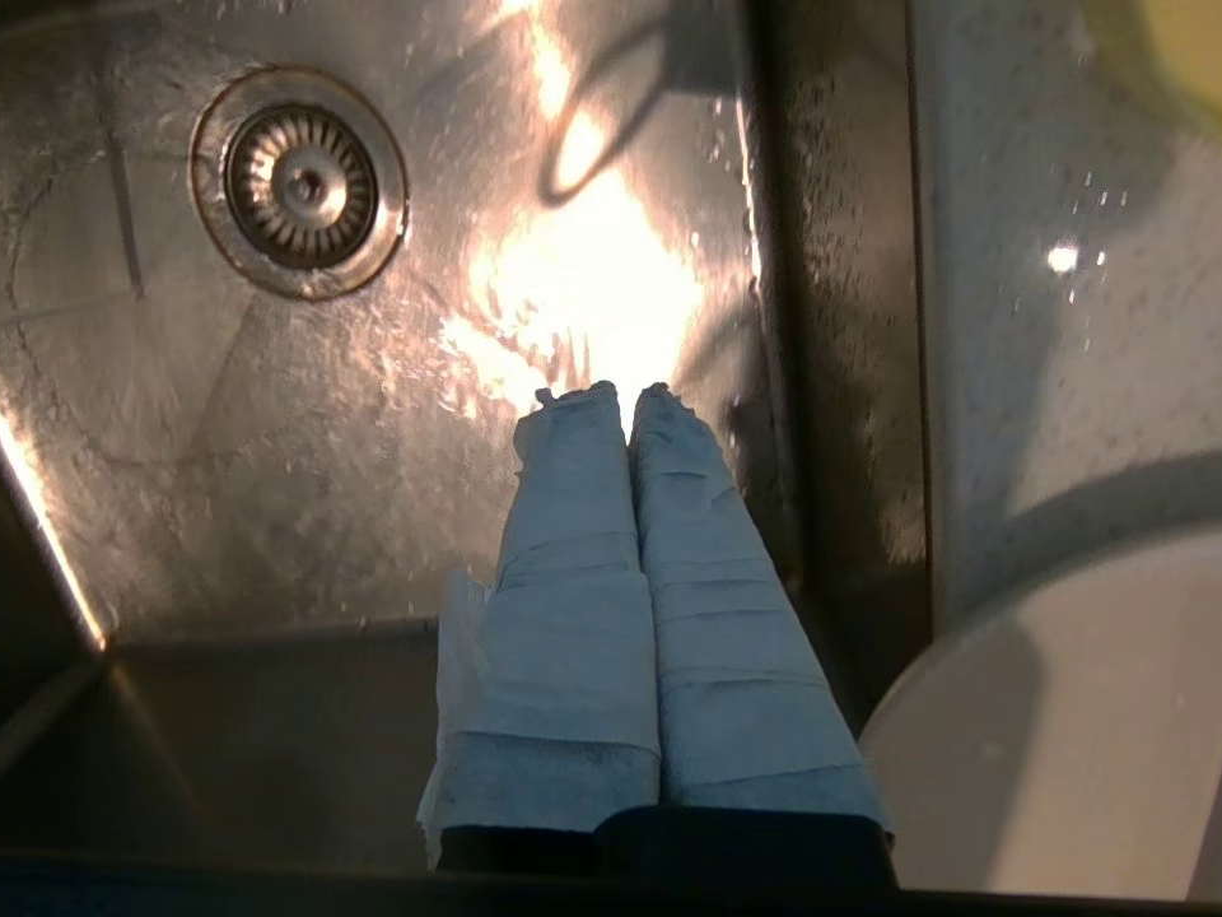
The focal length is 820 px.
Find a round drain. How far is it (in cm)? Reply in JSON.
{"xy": [298, 167], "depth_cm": 42.7}
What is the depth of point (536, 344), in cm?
44.3
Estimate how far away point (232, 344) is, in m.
0.469
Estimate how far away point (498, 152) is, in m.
0.408
